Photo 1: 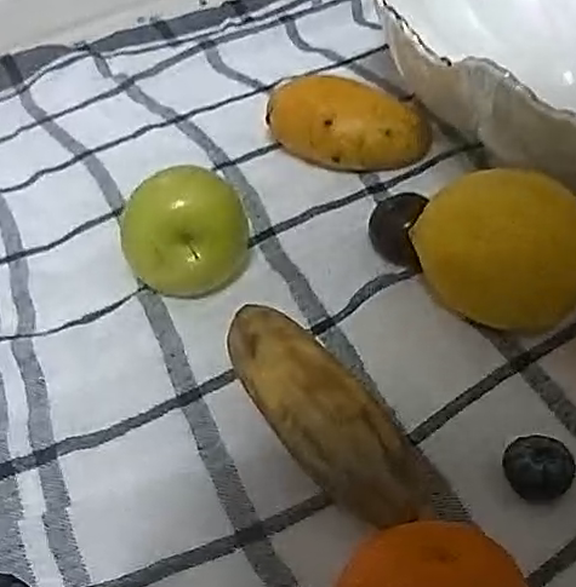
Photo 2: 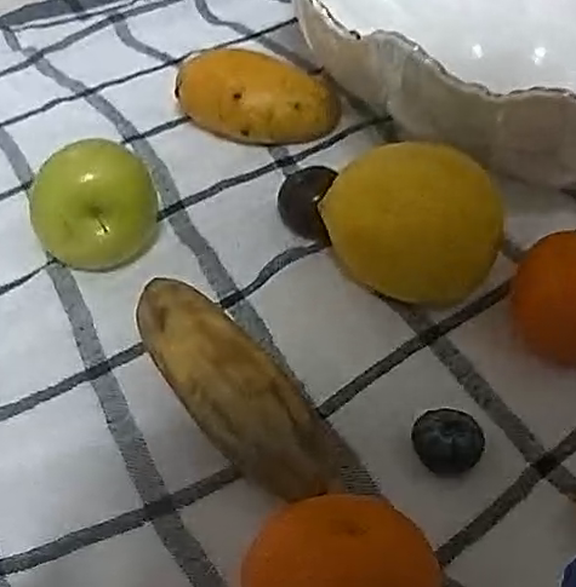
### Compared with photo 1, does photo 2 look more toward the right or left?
right

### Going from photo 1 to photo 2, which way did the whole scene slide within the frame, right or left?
left

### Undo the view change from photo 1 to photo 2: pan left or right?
left

